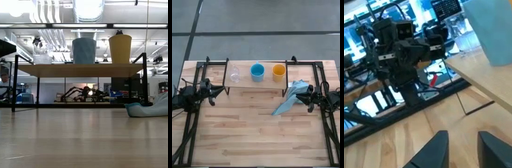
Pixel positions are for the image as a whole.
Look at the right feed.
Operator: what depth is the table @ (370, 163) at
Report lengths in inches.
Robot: about 22.6 inches
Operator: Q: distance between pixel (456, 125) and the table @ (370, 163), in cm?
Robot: about 22.6 centimeters
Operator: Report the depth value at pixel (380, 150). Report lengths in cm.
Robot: about 61.7 centimeters
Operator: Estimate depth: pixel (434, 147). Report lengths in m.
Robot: about 0.083 meters
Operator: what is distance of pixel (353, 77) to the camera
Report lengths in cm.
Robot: about 211.2 centimeters
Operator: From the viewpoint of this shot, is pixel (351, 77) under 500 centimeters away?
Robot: yes
